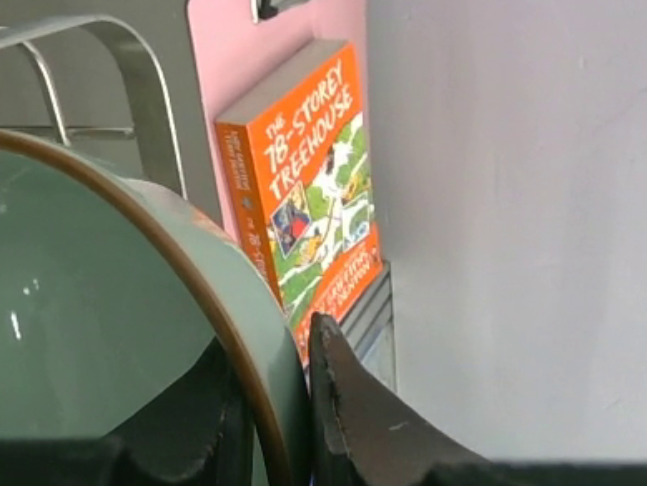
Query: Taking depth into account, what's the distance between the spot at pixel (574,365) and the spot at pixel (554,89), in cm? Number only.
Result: 28.0
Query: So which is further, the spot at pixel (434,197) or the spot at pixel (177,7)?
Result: spot at pixel (434,197)
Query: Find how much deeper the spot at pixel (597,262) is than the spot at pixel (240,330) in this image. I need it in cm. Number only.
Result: 46.9
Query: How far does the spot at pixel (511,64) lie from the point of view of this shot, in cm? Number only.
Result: 51.2
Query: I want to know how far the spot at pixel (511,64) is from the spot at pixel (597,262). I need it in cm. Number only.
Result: 19.0
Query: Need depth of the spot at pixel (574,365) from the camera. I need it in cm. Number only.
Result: 64.4
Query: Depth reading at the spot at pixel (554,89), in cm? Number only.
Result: 50.9
